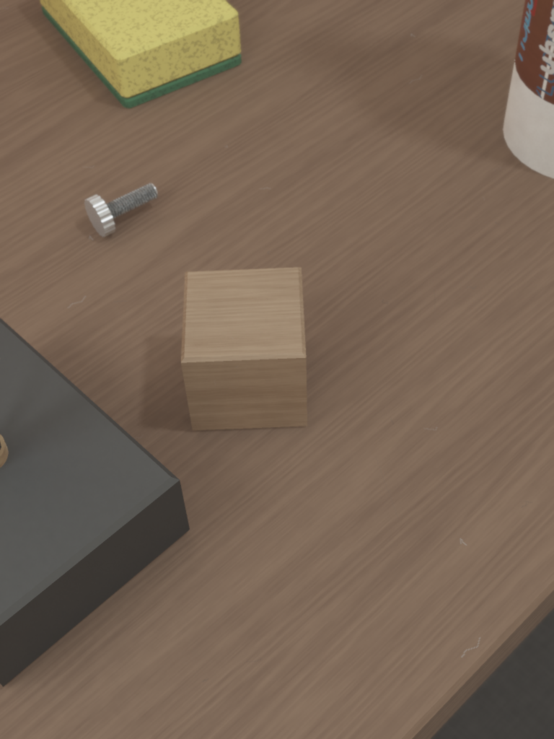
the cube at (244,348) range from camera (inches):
14.7
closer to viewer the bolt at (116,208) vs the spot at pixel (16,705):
spot at pixel (16,705)
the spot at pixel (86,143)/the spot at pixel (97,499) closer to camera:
spot at pixel (97,499)
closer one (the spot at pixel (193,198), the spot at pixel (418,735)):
spot at pixel (418,735)
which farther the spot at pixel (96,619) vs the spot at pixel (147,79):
spot at pixel (147,79)
